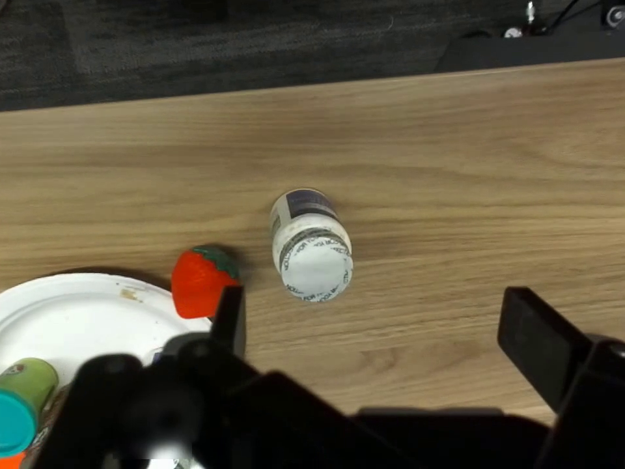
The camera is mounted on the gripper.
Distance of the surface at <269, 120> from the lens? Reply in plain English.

Looking through the camera, the surface at <269, 120> is about 0.311 metres away.

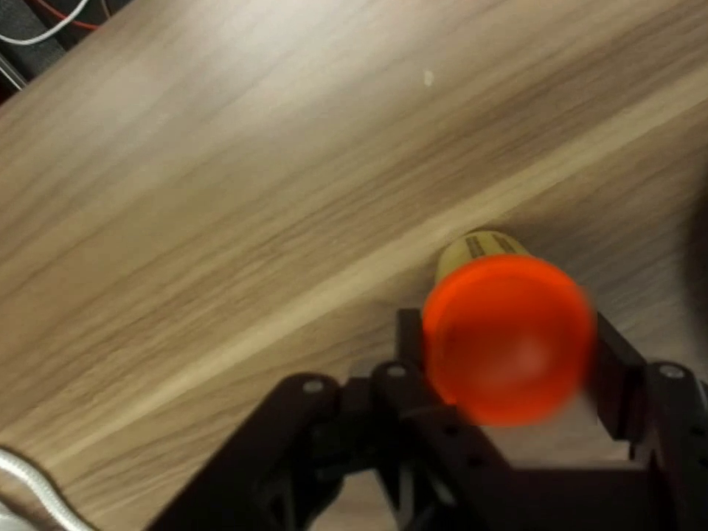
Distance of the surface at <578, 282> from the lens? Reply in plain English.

Looking through the camera, the surface at <578, 282> is about 0.206 metres away.

